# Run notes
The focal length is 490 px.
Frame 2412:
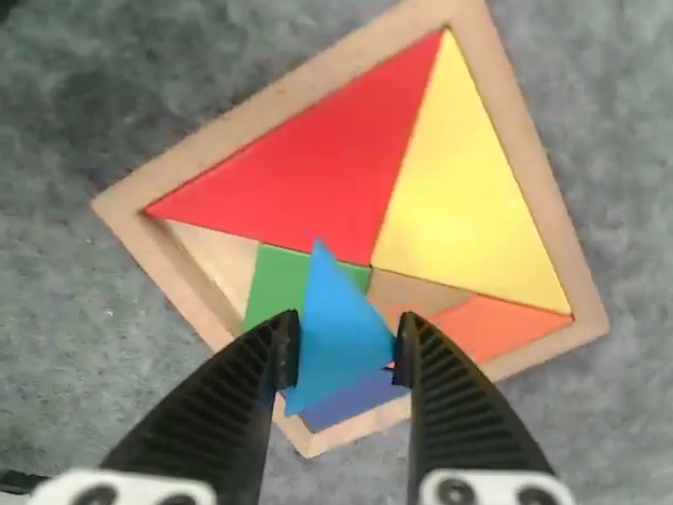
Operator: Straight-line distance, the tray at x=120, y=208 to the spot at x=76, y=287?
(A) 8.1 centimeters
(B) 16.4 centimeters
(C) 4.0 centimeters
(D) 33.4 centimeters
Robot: C
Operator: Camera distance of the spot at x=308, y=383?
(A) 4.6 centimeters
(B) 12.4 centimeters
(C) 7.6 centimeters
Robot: B
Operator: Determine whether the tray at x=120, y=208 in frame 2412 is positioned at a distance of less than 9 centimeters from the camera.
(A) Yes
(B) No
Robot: B
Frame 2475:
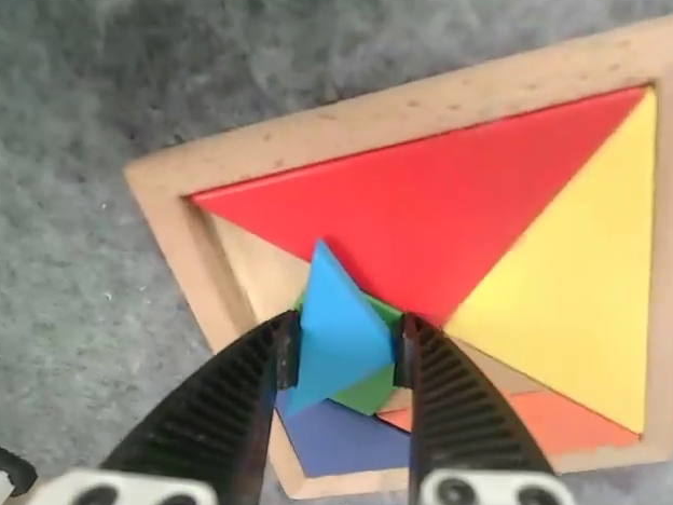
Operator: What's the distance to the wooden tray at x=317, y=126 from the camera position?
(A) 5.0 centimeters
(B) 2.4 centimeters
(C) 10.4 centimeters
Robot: C
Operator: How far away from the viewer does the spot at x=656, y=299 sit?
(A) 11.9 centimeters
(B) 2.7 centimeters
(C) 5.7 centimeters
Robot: A
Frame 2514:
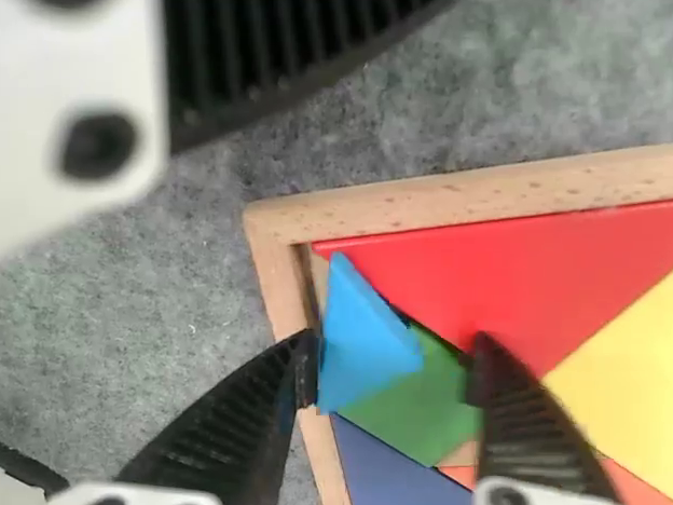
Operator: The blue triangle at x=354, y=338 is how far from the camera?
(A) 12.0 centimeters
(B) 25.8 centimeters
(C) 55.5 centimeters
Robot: A
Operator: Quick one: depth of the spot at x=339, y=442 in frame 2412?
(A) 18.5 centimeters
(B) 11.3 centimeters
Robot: A
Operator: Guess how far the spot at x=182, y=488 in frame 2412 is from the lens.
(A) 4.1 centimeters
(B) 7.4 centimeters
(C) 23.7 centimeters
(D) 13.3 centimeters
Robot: B
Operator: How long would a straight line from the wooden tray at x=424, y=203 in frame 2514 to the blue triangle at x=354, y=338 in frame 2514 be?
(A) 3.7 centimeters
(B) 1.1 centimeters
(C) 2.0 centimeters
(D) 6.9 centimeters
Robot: A
